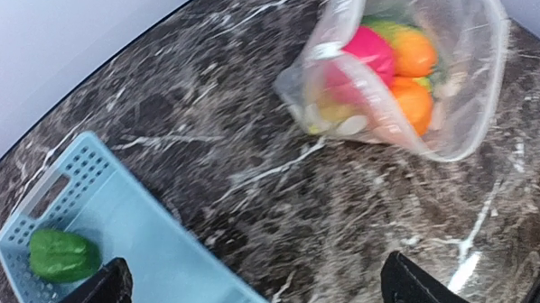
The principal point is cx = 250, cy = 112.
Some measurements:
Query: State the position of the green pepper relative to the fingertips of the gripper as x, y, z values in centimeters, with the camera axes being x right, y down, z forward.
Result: (-21.9, 11.4, 19.2)
